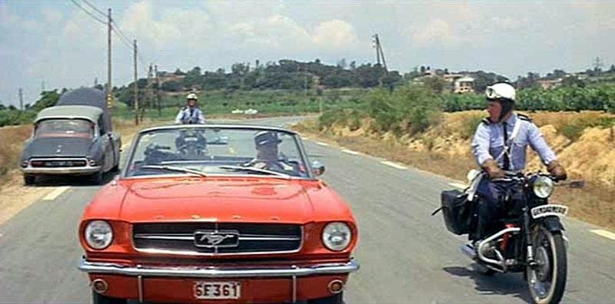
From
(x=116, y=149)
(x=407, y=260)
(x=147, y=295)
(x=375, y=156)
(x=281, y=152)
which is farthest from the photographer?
(x=375, y=156)

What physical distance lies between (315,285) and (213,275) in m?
0.70

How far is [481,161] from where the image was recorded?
7.86 metres

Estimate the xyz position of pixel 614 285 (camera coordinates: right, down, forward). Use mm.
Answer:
(2742, 1191, 8227)

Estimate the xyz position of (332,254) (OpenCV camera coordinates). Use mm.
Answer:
(171, 703, 6312)

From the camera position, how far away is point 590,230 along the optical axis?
11.8 m

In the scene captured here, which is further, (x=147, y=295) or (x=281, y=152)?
(x=281, y=152)

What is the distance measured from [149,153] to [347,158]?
64.3ft

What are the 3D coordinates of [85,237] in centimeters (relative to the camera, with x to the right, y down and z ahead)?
(-151, 58, 627)

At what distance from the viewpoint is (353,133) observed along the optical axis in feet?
175

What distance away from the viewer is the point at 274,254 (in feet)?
20.3

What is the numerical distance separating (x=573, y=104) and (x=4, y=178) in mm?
41900

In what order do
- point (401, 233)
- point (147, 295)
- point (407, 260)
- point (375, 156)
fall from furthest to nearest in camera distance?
point (375, 156), point (401, 233), point (407, 260), point (147, 295)

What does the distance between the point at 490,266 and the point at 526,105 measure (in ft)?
186

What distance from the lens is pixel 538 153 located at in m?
8.08

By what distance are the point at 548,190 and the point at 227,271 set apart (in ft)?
9.30

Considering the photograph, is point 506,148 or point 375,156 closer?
point 506,148

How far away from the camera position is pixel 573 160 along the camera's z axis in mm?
29406

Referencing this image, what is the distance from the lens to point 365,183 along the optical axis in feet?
60.8

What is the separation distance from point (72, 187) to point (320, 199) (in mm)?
13387

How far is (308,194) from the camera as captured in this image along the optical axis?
7.00 meters

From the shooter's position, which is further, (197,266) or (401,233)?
(401,233)

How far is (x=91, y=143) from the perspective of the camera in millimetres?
20516
